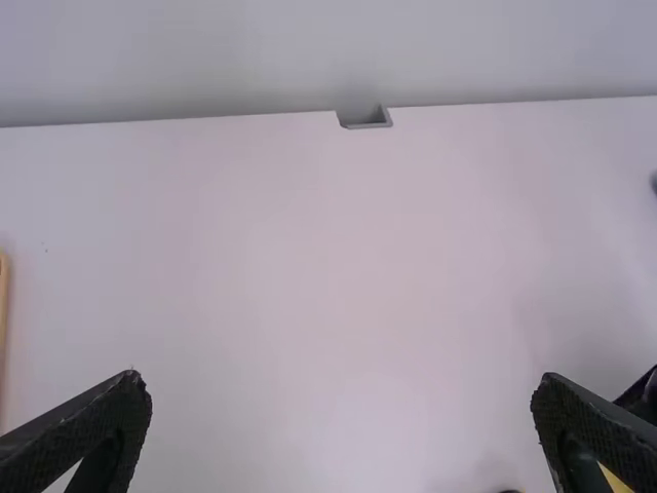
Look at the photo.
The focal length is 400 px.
Input: Does the spot at (169, 377) fall at a range of less than 400 millimeters from the camera?
Output: yep
Input: What's the length of the vector from the spot at (56, 366) to the spot at (438, 16)? [millimetres] A rough figure will do. Tell me briefly.
Output: The distance separating the spot at (56, 366) and the spot at (438, 16) is roughly 484 millimeters.
Input: Quick one: depth of the spot at (438, 16)? [millimetres] A rough figure will do. Tell me briefly.
Output: The spot at (438, 16) appears at a camera distance of 429 millimeters.
Input: Say the depth of the spot at (56, 366). [millimetres] A rough figure will do. Tell me briefly.
Output: The range from the camera to the spot at (56, 366) is 295 millimeters.
Input: How far away from the viewer does the spot at (100, 130) sit? [millimetres] A rough figure will do. Tell me briefly.
Output: Looking through the camera, the spot at (100, 130) is about 399 millimeters away.
Input: quick q: the spot at (53, 404) under 600 millimeters from the cam?
Output: yep
Input: Any idea how far the spot at (53, 404) is from the spot at (352, 67)? [millimetres] A rough figure will do. Tell me briefly.
Output: Measured in 3D, the distance from the spot at (53, 404) to the spot at (352, 67) is 425 millimeters.
